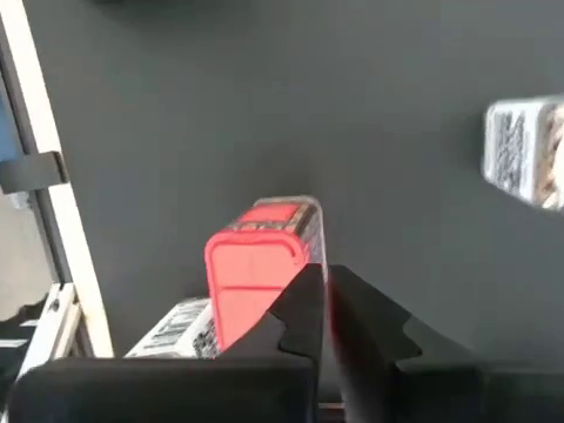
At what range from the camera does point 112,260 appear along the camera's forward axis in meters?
0.29

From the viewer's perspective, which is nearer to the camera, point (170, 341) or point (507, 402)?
point (507, 402)

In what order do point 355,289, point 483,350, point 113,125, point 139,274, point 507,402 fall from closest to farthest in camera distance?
1. point 507,402
2. point 355,289
3. point 483,350
4. point 113,125
5. point 139,274

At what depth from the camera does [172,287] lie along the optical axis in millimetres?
283

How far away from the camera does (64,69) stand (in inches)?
10.30

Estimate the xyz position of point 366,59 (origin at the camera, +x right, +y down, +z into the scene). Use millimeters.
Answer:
(48, -87, 218)

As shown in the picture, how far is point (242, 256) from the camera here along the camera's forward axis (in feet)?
0.58

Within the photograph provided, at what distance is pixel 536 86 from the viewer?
20.2cm

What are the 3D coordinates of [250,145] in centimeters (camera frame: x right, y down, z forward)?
(-2.0, -4.2, 24.5)

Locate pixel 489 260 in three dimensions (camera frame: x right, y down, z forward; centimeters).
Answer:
(12.6, 3.0, 22.8)

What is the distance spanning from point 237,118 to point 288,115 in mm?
33

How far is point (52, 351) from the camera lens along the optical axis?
280 mm

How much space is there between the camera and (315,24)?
0.721 feet

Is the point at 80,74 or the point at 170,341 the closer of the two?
the point at 170,341

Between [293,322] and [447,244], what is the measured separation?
0.19 meters

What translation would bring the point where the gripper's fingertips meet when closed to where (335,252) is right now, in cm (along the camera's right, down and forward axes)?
(2.1, 0.7, 14.0)

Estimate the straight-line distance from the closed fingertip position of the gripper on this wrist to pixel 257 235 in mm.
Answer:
71

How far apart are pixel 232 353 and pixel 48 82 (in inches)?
10.99

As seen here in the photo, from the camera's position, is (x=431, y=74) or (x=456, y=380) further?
(x=431, y=74)

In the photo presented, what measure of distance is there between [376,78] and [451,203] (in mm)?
86

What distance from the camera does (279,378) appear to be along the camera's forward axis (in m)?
0.04

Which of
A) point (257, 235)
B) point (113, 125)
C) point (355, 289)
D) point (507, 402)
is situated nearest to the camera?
point (507, 402)

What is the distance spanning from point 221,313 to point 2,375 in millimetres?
304

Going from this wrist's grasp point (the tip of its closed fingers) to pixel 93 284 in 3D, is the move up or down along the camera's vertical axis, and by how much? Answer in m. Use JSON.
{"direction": "down", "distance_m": 0.038}

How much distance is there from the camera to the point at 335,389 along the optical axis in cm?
27.0

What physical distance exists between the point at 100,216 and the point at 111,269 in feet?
0.14

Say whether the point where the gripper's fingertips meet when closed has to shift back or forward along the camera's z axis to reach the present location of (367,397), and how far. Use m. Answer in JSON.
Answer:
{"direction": "back", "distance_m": 0.040}
